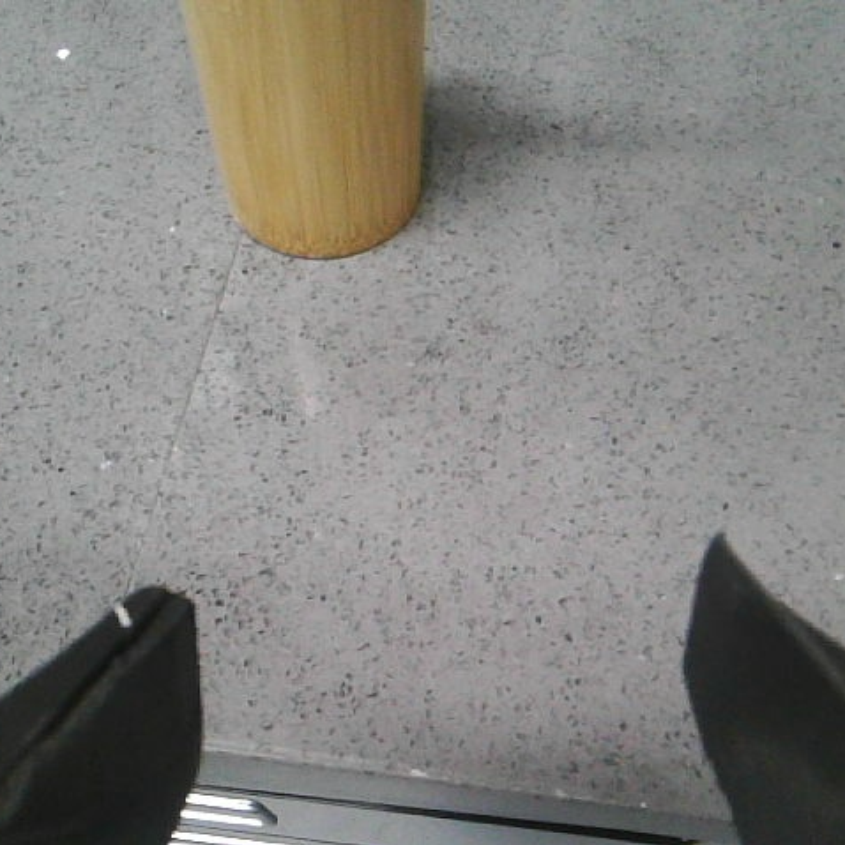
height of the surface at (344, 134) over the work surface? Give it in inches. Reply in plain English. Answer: It's 2.4 inches up.
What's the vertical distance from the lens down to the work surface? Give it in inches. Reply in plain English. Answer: It's 10.3 inches up.
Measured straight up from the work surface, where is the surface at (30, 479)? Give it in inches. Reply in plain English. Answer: Its height is 0.0 inches.
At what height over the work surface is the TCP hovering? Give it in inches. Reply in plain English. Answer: I'd estimate 5.7 inches.
